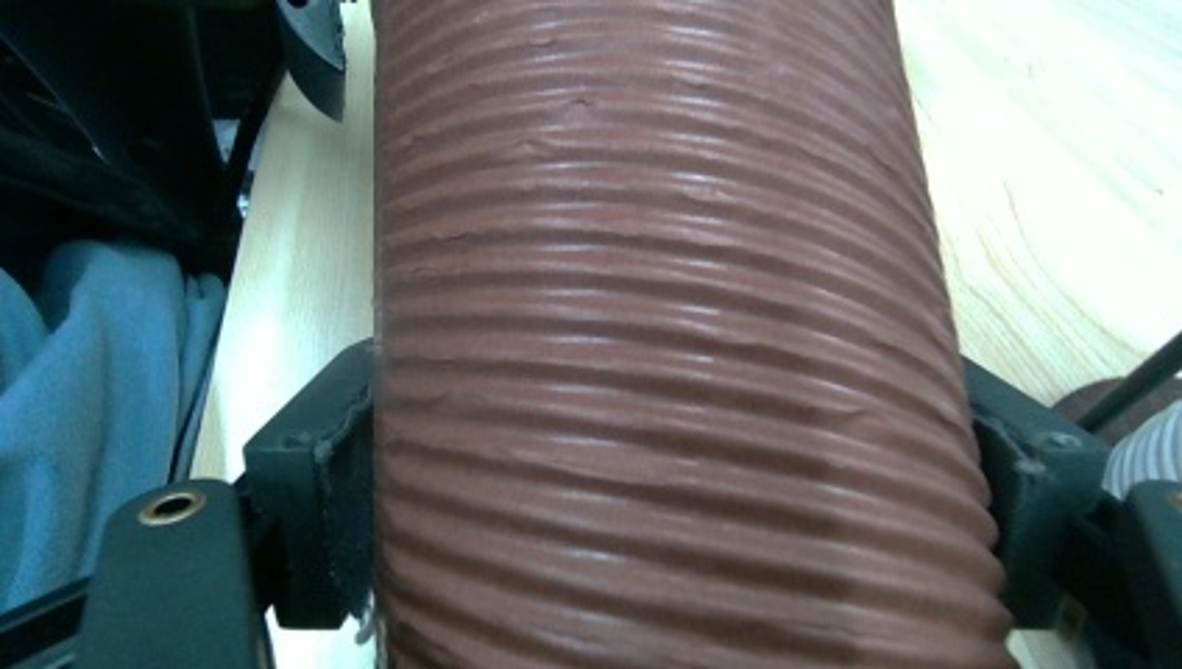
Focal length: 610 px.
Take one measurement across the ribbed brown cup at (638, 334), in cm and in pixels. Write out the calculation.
Actual size ≈ 6.2 cm
Edge pixels: (383, 334), (952, 334)
Apparent size = 952 - 383 = 569 px
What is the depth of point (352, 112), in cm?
33.2
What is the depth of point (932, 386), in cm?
6.1
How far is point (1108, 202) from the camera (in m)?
0.262
